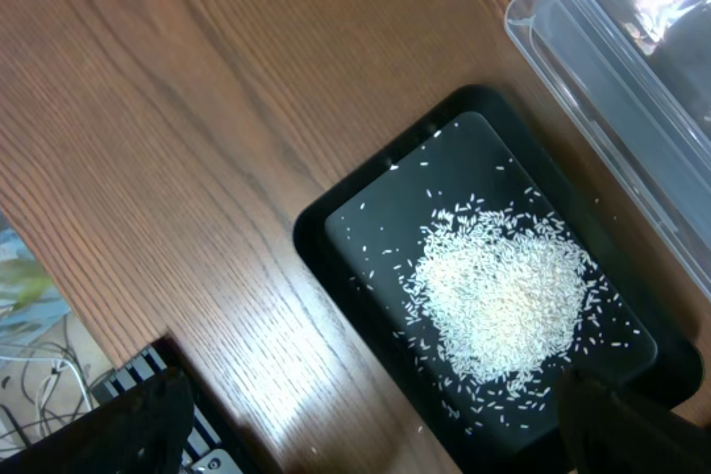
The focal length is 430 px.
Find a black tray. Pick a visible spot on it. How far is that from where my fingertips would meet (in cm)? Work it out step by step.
Where the fingertips would meet: pixel (365, 389), depth ≈ 9.5 cm
Black tray: pixel (468, 152), depth ≈ 34.2 cm
Ahead = object depth - fingertip depth = 34.2 - 9.5 = 24.7 cm
Right of the fingertips ≈ 7.9 cm
Down from the fingertips ≈ -10.2 cm
Distance = √(ahead² + right² + down²) = √(24.7² + 7.9² + (-10.2)²) = 27.9 cm
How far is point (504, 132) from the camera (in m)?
0.34
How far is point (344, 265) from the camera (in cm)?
36.0
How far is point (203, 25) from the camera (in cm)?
36.6
